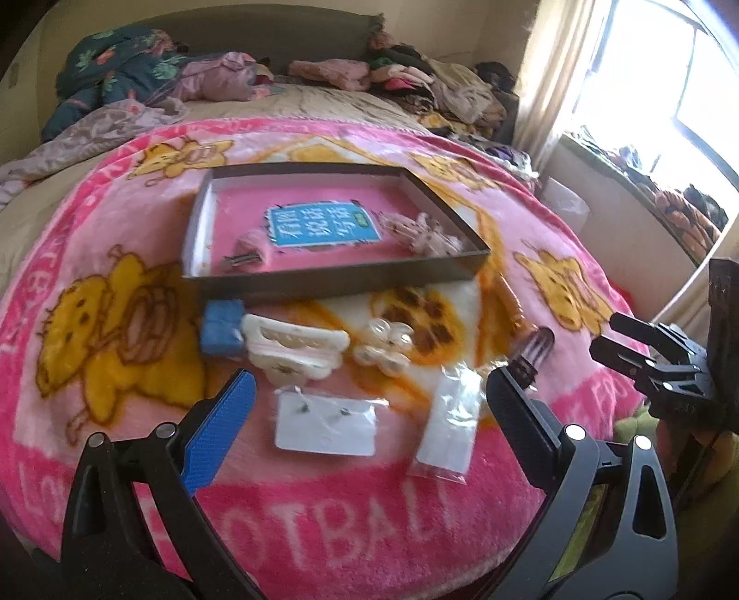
Please report the distance between the lens and the spot at column 369, row 281. Answer in feet. -> 0.8 feet
Please report the distance between the lens and the spot at column 483, row 105. Answer in feet. -> 4.6 feet
Please report the distance between the lens and the spot at column 335, row 428. Answer in feet. -> 0.6 feet
Please report the distance between the lens and the spot at column 311, row 58. Answer in feet. -> 4.5 feet
Please report the distance between the lens and the spot at column 477, row 364. Answer in feet. -> 0.8 feet
Please report the distance between the lens and the spot at column 554, row 145. Answer in feet. -> 4.5 feet
Find the distance between the spot at column 553, row 125 and the camera. Answer in feet. -> 4.1 feet
what is distance between the spot at column 554, row 145 and the spot at column 483, row 105
Answer in feet. -> 1.7 feet
